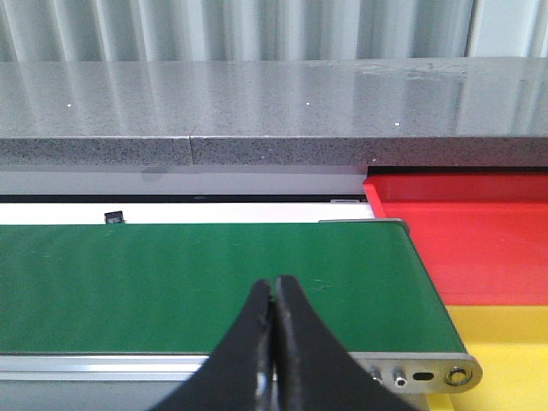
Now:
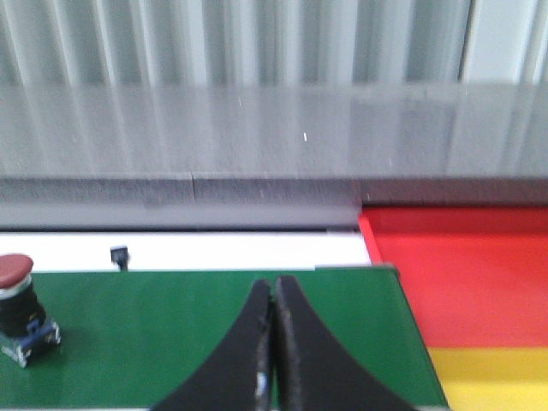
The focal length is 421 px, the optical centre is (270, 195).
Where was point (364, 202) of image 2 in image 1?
[370, 167]
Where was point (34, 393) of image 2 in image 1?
[17, 342]
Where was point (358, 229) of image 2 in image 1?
[364, 198]
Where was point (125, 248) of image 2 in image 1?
[120, 212]
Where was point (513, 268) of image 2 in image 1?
[525, 231]
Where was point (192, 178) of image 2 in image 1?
[189, 138]
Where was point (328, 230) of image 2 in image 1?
[332, 201]
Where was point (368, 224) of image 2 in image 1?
[374, 190]
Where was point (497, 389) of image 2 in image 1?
[513, 346]
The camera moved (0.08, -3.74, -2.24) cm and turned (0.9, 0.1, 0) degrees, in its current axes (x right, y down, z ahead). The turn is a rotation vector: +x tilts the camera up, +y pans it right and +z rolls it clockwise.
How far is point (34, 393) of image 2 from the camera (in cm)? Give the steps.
In image 1: (17, 342)
Lens distortion: small
With the camera's turn undone = (17, 342) rotated by (-0.9, -0.1, 0) degrees = (15, 350)
Parallax in y = 350 - 393 = -43 px
Pixels from centre = 350 - 195 = 155 px
Depth = (focal length · move down - pixels from centre · move ahead) / parallax = (421 · (-3.74) - 155 · (-2.24)) / (-43) = (-1574.54 - (-347.2)) / (-43) = -1227.34 / (-43) = 28.5 cm
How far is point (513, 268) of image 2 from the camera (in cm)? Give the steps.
In image 1: (525, 231)
Lens distortion: small
With the camera's turn undone = (525, 231) rotated by (-0.9, -0.1, 0) degrees = (524, 238)
Parallax in y = 238 - 268 = -30 px
Pixels from centre = 238 - 195 = 43 px
Depth = (focal length · move down - pixels from centre · move ahead) / parallax = (421 · (-3.74) - 43 · (-2.24)) / (-30) = (-1574.54 - (-96.32)) / (-30) = -1478.22 / (-30) = 49.3 cm
